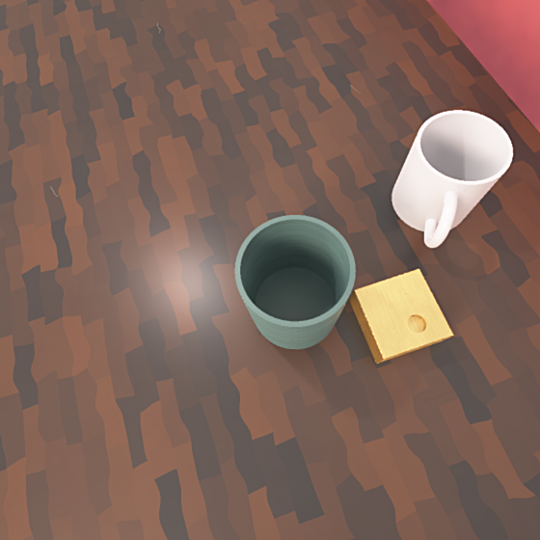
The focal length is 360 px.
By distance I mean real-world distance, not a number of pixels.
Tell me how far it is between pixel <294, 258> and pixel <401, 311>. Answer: 10cm
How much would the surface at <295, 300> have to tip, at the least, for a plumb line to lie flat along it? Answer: 90 deg
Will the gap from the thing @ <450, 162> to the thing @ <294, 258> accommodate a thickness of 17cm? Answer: No
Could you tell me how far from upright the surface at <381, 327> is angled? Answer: 90 deg
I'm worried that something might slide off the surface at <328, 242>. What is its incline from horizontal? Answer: 90 deg
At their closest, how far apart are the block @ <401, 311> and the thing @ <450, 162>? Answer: 2cm
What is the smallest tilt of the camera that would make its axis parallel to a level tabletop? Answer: 68 deg
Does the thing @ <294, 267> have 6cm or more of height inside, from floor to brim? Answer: Yes
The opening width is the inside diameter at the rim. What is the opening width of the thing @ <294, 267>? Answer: 8cm
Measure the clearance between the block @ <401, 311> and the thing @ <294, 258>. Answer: 1cm
